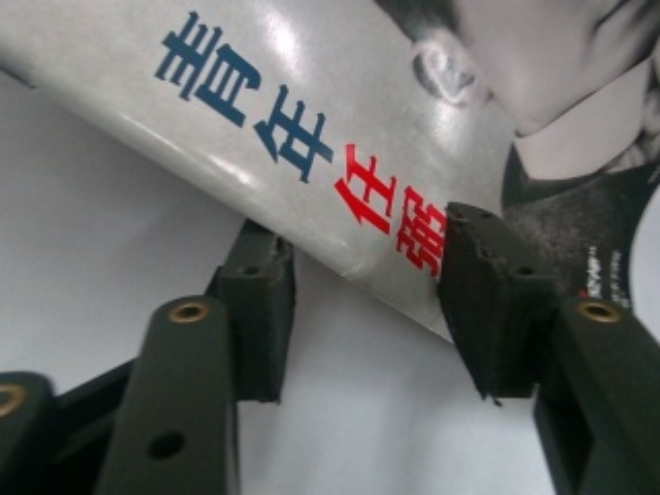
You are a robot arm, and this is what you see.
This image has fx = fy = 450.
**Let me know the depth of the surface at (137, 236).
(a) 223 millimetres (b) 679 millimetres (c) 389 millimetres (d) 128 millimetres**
(d)

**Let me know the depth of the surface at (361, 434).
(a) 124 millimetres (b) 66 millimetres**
(a)

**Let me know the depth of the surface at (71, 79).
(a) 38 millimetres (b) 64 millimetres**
(b)

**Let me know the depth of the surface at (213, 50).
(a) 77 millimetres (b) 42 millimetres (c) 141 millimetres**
(a)

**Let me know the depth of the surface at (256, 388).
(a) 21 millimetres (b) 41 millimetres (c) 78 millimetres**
(c)

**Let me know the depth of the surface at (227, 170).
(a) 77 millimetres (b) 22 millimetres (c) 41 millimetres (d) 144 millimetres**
(a)

